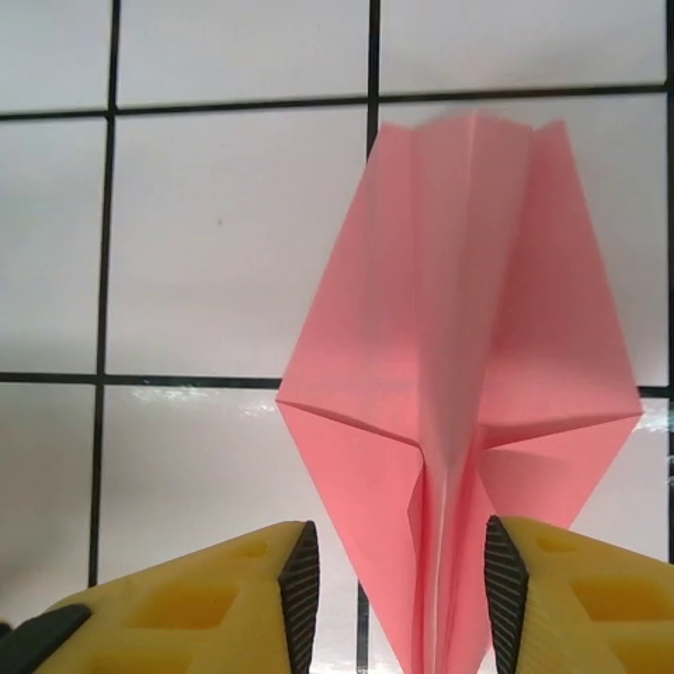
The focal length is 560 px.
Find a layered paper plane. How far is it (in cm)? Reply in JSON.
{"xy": [457, 392], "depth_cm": 18.1}
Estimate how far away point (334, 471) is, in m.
0.19
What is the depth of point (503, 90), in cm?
18.9
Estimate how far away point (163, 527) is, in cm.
19.8
